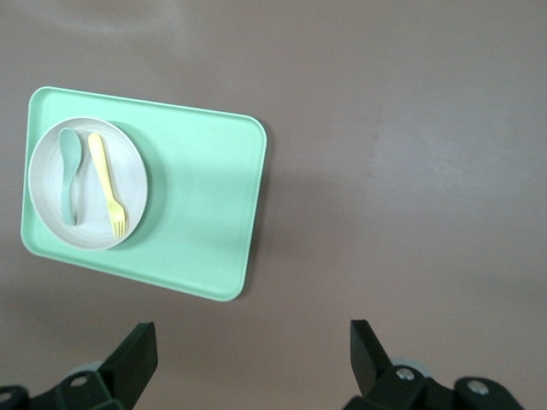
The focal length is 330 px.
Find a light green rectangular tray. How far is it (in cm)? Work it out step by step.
Pixel: (189, 243)
Endpoints: (124, 276), (151, 101)
Size in the image = sqrt((151 - 124)^2 + (276 - 101)^2) = 177 px
Physical size: about 26.8 cm
Depth = focal length * physical size / size in the image = 330 * 26.8 / 177 = 50.0 cm
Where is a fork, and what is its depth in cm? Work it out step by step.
Pixel: (116, 213)
Endpoints: (93, 133), (123, 236)
Size in the image = sqrt((123 - 93)^2 + (236 - 133)^2) = 107 px
Physical size: about 15.8 cm
Depth = focal length * physical size / size in the image = 330 * 15.8 / 107 = 48.7 cm
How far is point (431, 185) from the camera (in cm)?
41.9
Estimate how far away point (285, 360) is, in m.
0.477
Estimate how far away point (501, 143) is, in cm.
39.9
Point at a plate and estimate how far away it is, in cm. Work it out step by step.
Pixel: (91, 234)
Endpoints: (88, 118), (88, 249)
Size in the image = 249 - 118 = 131 px
Physical size: about 19.6 cm
Depth = focal length * physical size / size in the image = 330 * 19.6 / 131 = 49.4 cm
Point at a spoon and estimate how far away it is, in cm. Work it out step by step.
Pixel: (69, 140)
Endpoints: (70, 128), (70, 225)
Size in the image = 225 - 128 = 97 px
Physical size: about 14.5 cm
Depth = focal length * physical size / size in the image = 330 * 14.5 / 97 = 49.3 cm
